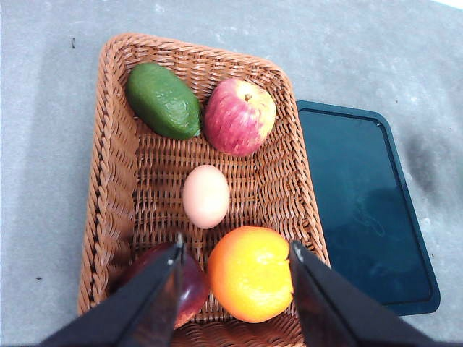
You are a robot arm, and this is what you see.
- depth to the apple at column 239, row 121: 306 mm
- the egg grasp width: 42 mm
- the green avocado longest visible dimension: 84 mm
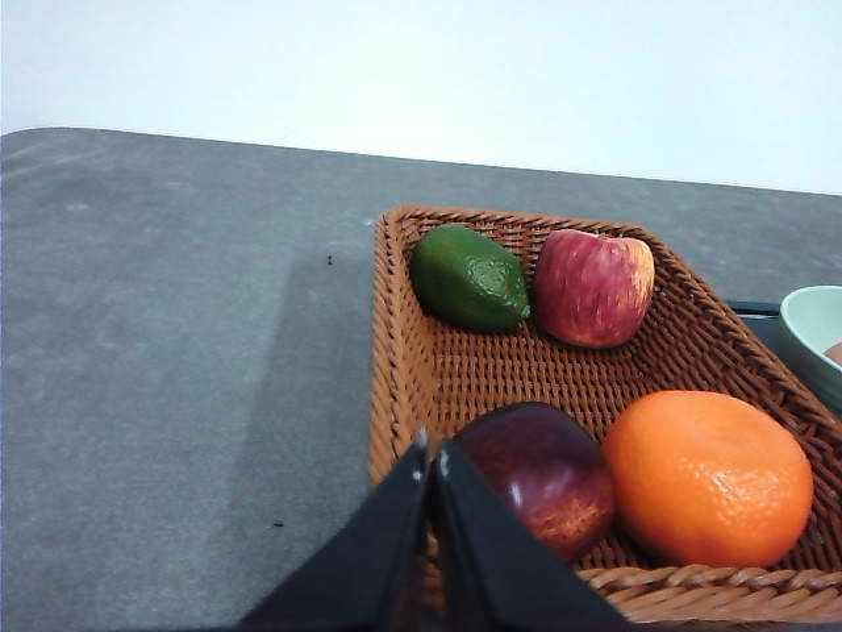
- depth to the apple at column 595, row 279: 337 mm
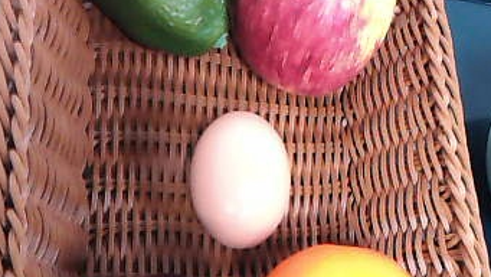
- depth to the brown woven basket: 297 mm
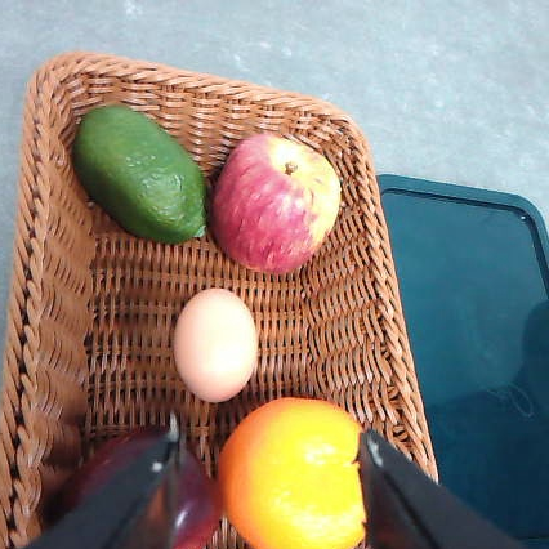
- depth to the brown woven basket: 322 mm
